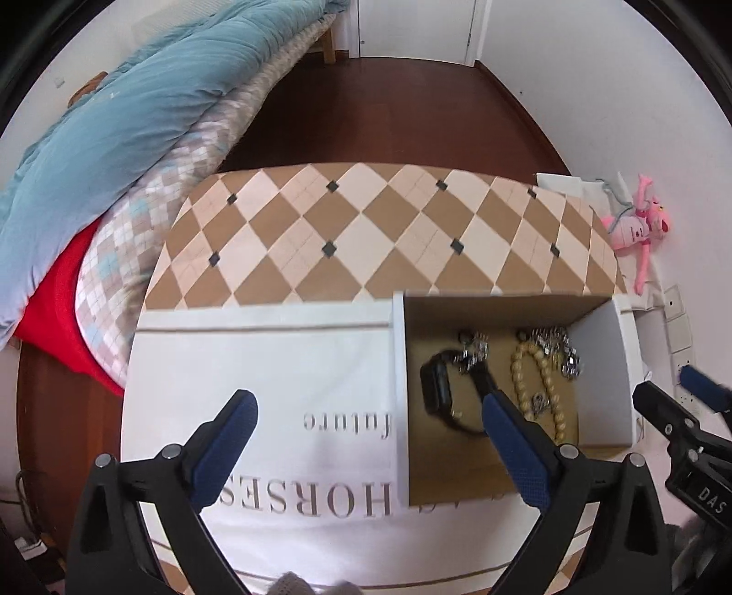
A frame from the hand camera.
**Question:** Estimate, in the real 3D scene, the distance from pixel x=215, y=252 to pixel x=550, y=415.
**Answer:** About 353 mm

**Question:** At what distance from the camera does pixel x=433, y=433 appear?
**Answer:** About 192 mm

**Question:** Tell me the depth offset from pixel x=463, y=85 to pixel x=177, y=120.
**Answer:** About -966 mm

